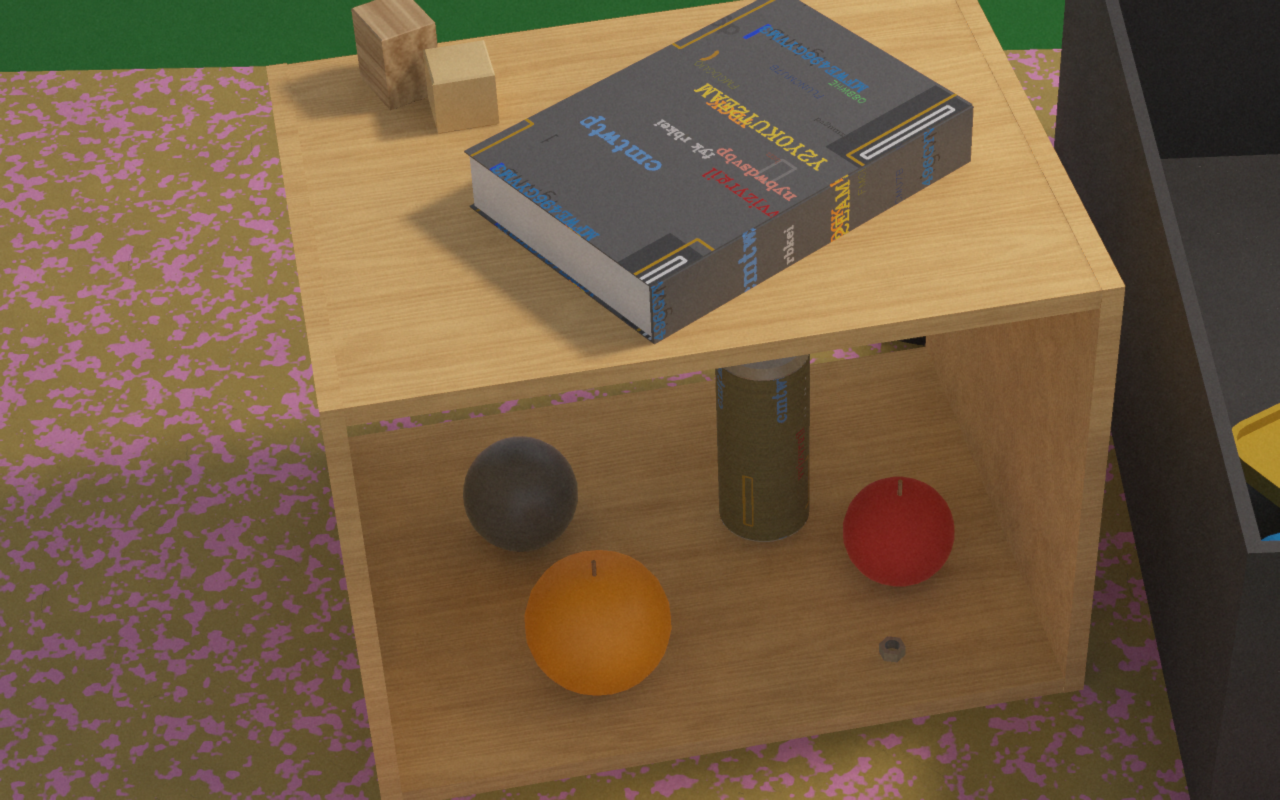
What gripper opening do I need for the ball seen at <520, 494>?
(A) 0.07 m (B) 0.03 m
(A)
What's the z-distance of the book from the camera?
(A) 0.73 m (B) 1.33 m (C) 0.40 m
(B)
